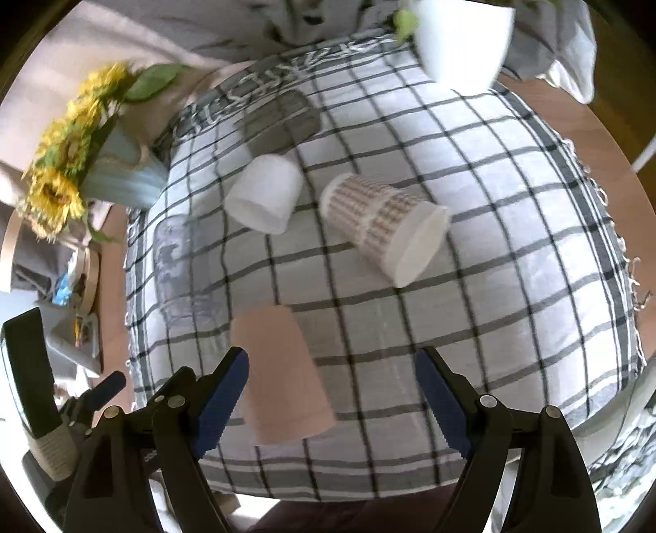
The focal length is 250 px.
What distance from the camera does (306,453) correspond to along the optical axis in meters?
0.21

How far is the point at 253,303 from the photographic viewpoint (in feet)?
0.84

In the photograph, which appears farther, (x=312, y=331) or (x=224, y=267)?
(x=224, y=267)

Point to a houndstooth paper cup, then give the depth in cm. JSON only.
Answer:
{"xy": [385, 221], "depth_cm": 16.6}

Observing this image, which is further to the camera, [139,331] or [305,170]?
[139,331]

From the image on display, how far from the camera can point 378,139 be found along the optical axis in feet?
0.84

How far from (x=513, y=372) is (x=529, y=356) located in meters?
0.02

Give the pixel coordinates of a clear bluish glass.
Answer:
(182, 270)

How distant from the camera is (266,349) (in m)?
0.18

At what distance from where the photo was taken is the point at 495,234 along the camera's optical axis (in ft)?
0.65

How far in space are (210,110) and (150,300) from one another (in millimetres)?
345

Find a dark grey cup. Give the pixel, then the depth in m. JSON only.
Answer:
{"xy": [281, 121], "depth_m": 0.248}

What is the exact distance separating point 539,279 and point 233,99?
1.678ft

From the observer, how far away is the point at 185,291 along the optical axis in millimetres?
225

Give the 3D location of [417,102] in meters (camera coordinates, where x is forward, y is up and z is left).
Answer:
(0.251, 0.232, -0.111)

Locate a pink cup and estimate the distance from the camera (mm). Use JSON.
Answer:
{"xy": [283, 376], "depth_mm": 173}

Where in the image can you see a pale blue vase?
[122, 176]

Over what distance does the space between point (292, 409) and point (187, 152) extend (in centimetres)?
45.3

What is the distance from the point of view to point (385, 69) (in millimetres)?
280

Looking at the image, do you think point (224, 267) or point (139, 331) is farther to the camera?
point (139, 331)

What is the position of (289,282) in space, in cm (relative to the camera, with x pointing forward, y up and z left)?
(24.8, -0.1, 4.1)

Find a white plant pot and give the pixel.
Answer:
(463,37)

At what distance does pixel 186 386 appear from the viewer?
135 mm
